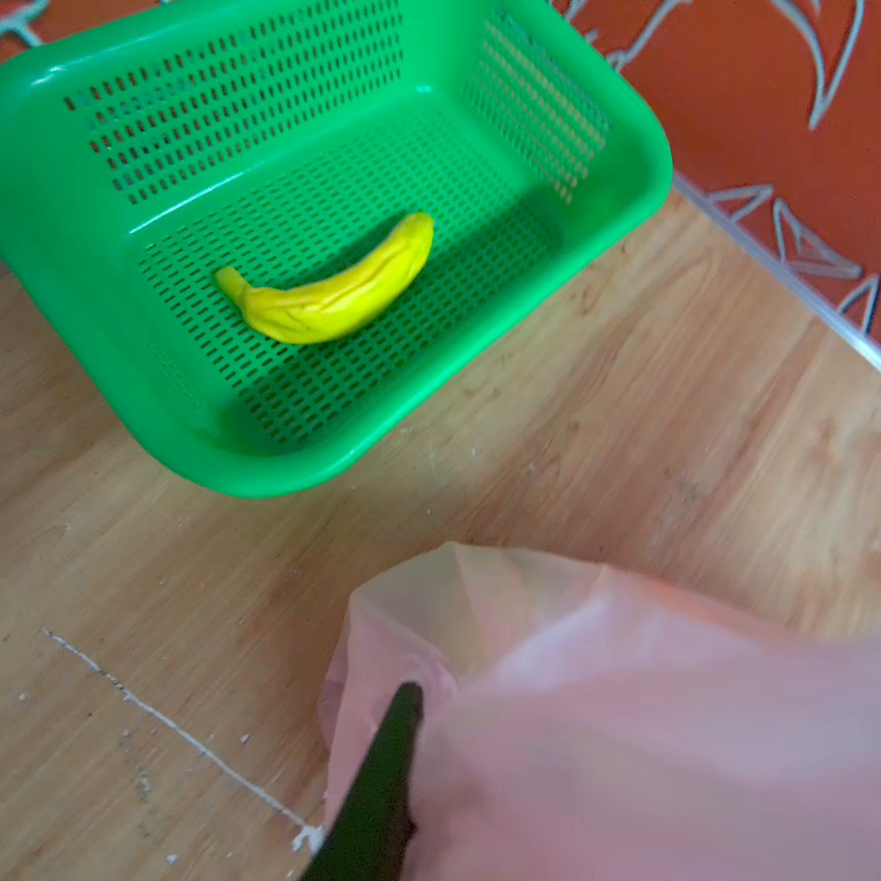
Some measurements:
<question>Approach-axis distance from fingertips to the plastic bag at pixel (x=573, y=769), please. No need to be exact.</question>
<answer>0.01 meters</answer>
<question>Should the TCP slide left or right to align with the plastic bag?</question>
<answer>right</answer>
<question>In the wrist cam view, is the plastic bag up or down from where the gripper points, and by how much? No need to be exact.</question>
<answer>down by 0.04 meters</answer>
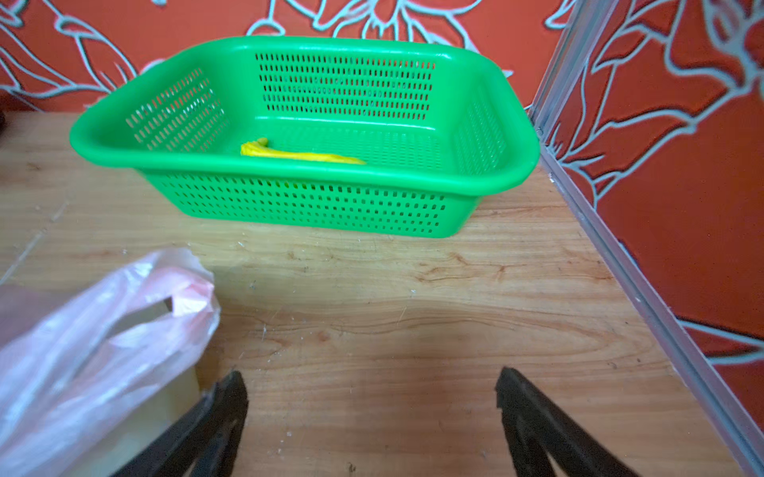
<question>Approach-axis distance from fingertips to the green basket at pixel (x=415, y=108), please. No need to be exact.</question>
<answer>0.35 meters</answer>
<question>Should the TCP slide left or right to align with the green basket?</question>
<answer>right</answer>
<question>In the wrist cam view, is the green basket up or down from where the gripper points, and by how much? No need to be exact.</question>
<answer>up by 0.07 meters</answer>
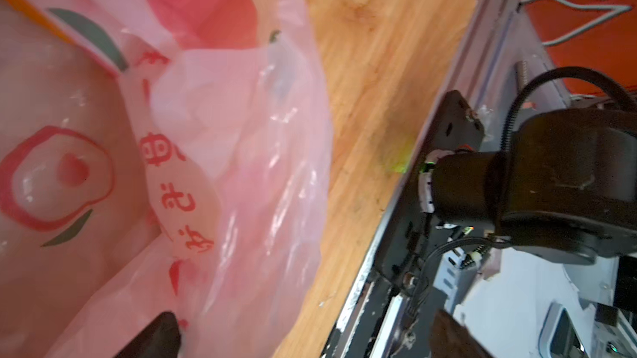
<question>Approach-axis distance from fingertips to the greenish tint at pixel (x=71, y=232), please. No need to be exact.</question>
<answer>0.05 meters</answer>
<question>Should the TCP slide left or right to align with the greenish tint at pixel (x=71, y=232)?</question>
<answer>left</answer>
